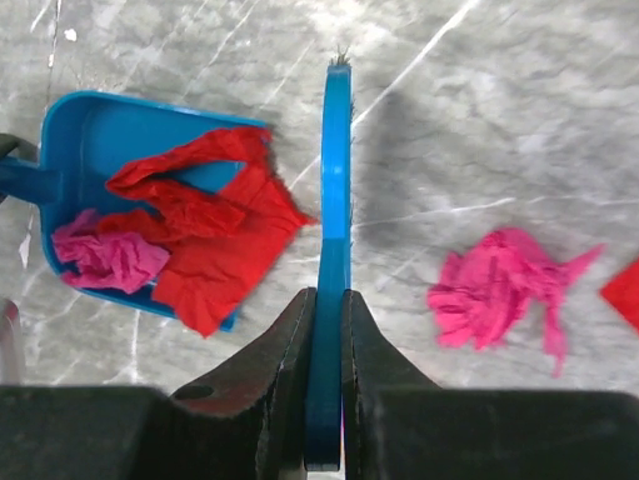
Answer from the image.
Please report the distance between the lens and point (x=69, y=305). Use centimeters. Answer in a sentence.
I'd say 32.9cm.
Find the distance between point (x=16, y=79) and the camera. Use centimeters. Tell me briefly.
Estimated at 28.0cm.
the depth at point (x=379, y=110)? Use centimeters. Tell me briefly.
About 24.5cm from the camera.
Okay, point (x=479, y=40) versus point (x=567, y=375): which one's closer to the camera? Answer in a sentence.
Point (x=479, y=40) is closer.
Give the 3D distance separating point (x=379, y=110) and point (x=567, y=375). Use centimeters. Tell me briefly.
roughly 18.5cm
